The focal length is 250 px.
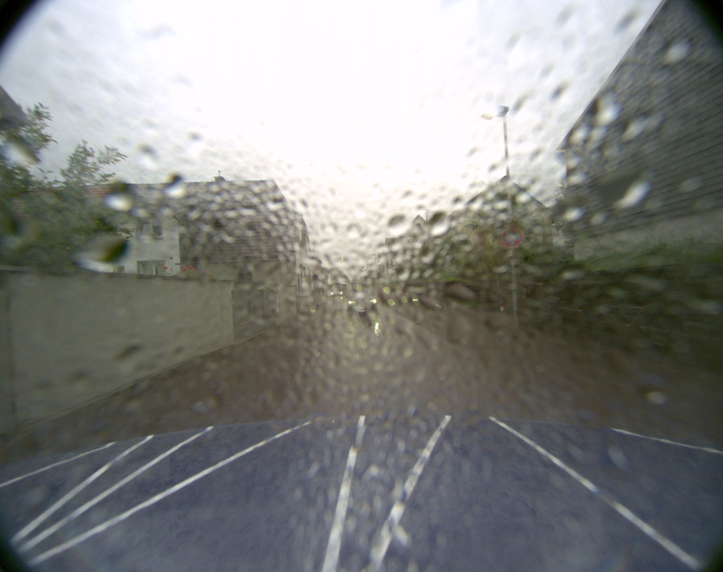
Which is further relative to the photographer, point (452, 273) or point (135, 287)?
point (452, 273)

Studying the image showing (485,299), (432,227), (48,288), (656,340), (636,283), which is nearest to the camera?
(48,288)

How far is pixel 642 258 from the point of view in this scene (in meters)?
4.56

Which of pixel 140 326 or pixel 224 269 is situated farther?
pixel 224 269

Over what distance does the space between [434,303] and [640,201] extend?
10.7m

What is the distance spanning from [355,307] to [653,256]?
37.6 ft

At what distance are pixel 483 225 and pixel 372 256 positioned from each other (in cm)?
2440

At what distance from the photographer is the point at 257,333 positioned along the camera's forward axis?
9006 mm

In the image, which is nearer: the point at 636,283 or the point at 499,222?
the point at 636,283

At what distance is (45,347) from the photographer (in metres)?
3.03

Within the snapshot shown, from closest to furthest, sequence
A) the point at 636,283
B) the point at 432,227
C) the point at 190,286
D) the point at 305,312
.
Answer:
the point at 636,283
the point at 190,286
the point at 305,312
the point at 432,227

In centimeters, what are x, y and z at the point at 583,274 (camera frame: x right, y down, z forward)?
(497, -31, 574)

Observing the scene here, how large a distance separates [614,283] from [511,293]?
800 cm

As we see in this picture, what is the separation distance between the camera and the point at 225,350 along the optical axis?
689cm

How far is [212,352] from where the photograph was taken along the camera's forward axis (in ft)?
20.6

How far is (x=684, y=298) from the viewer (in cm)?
364

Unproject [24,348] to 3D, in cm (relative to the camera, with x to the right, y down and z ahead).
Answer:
(-379, 67, 285)

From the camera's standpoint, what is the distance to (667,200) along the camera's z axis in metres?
4.85

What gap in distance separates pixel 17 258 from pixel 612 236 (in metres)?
10.9

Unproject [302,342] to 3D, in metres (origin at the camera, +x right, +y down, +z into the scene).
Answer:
(-1.88, 1.67, 7.93)

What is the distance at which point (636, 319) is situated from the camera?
426cm

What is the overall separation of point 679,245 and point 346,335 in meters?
8.12

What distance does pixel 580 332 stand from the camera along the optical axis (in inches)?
212
